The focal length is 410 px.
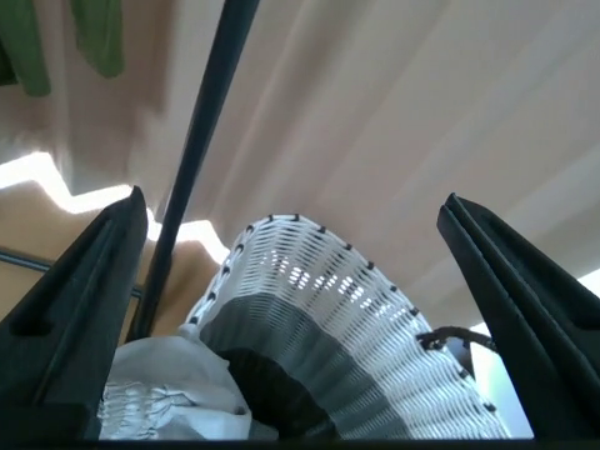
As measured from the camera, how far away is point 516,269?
12.7 centimetres

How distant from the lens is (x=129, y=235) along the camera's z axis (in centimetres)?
13.8

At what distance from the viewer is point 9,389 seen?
0.08m

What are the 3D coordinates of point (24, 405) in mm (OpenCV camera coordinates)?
(-54, 36, 75)

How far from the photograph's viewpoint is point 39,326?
0.10 m

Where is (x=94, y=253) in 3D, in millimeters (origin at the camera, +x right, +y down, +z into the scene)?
(-62, 9, 118)

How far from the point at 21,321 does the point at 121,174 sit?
66.9 centimetres

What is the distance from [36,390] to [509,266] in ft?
0.42

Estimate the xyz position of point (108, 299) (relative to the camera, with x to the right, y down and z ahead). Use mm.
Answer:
(-58, 23, 118)

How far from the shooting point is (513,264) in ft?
0.42

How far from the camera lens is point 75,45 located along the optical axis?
1.603ft

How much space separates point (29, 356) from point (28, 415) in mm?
16

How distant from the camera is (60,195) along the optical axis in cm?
67.6

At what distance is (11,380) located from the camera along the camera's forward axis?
79 mm

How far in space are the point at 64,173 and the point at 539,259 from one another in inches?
29.46

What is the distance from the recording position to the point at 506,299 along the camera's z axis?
12.5 centimetres

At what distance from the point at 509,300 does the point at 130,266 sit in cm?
12.3
